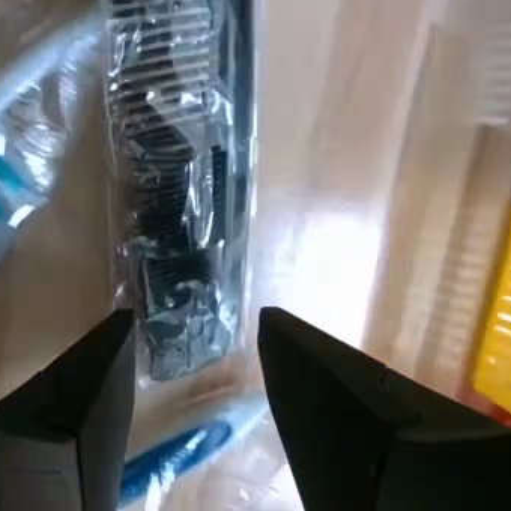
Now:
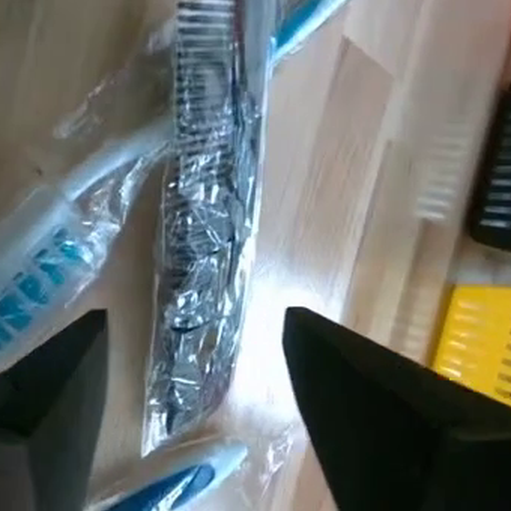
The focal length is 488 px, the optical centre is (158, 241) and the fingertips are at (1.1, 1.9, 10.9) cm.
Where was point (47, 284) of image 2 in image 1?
out of view
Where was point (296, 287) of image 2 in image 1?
[322, 209]
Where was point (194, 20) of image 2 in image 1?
out of view
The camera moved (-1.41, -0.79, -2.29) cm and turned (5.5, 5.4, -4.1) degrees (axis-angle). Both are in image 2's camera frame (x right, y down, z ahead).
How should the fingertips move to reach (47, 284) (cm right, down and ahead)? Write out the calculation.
In image 1: out of view, so can't triangulate
Depth by eye ≈ 10.3 cm
Right of the camera = (x - centre x) * depth / focal length = (47 - 158) * 10.3 / 488 = -2.3 cm
Down from the camera = (y - centre y) * depth / focal length = (284 - 241) * 10.3 / 488 = 0.9 cm
Offset = (right, down, depth) - fingertips = (-2.3, 0.9, 10.3) - (1.1, 1.9, 10.9) = (-3.4, -1.0, -0.6) cm
Between the fingers? maybe
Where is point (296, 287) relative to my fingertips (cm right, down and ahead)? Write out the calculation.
In image 1: (322, 209)
Lens distortion: small
Without the rotation = (322, 209) rotated by (-5.5, -5.4, 4.1) degrees = (272, 266)
Disparity in x = 272 - 296 = -24 px
Pixels from centre = 272 - 158 = 114 px
Depth = (focal length * move right - pixels from centre * move ahead) / disparity = (488 * (-1.41) - 114 * (-2.29)) / (-24) = (-688.08 - (-261.06)) / (-24) = -427.02 / (-24) = 17.8 cm
Right of the camera = (x - centre x) * depth / focal length = (296 - 158) * 17.8 / 488 = 5.0 cm
Down from the camera = (y - centre y) * depth / focal length = (287 - 241) * 17.8 / 488 = 1.7 cm
Offset = (right, down, depth) - fingertips = (5.0, 1.7, 17.8) - (1.1, 1.9, 10.9) = (3.9, -0.2, 6.9) cm
Between the fingers? no
